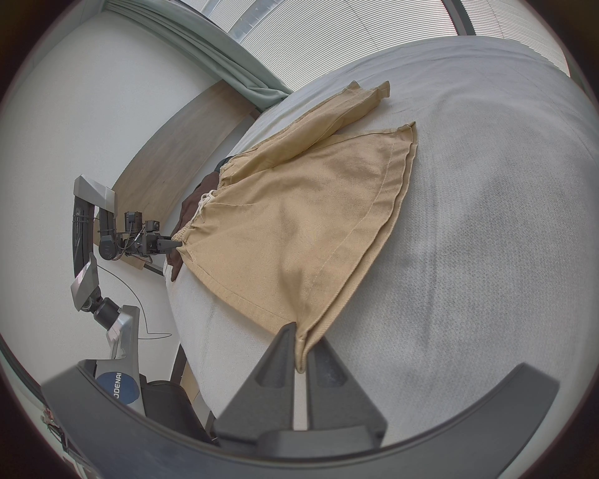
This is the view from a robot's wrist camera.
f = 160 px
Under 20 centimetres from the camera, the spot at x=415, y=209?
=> yes
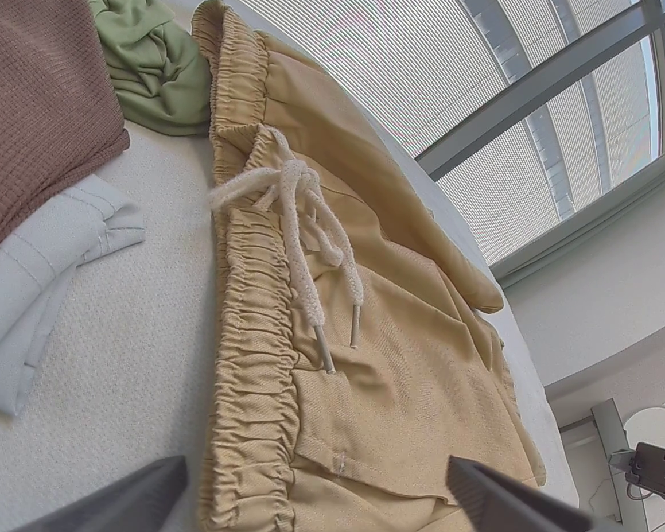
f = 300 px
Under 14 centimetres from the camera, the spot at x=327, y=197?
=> no
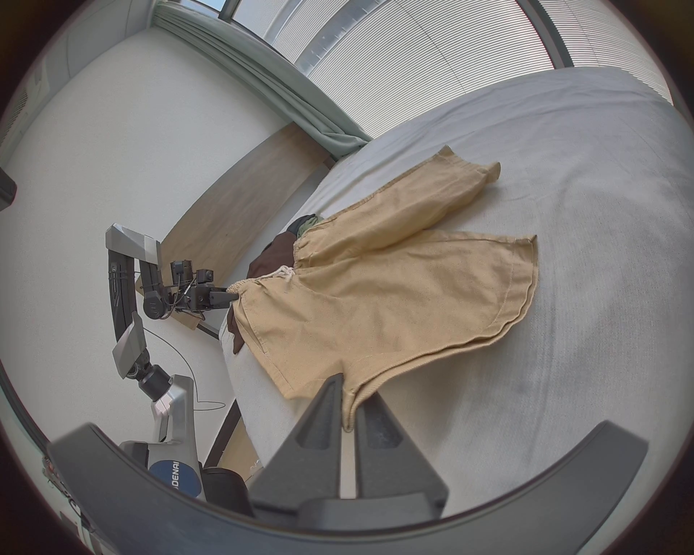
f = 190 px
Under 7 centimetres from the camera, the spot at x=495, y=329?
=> no
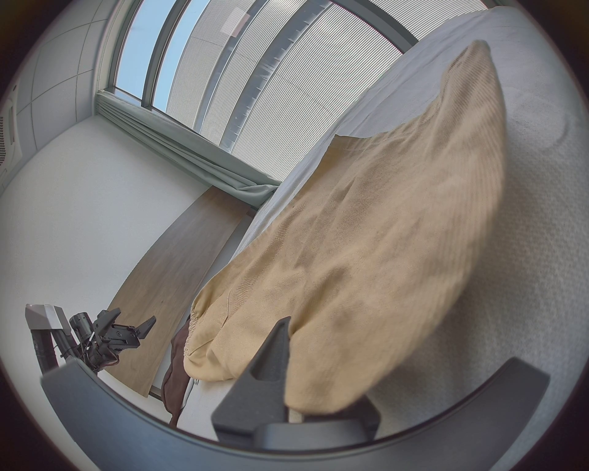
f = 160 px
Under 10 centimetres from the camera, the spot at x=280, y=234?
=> no
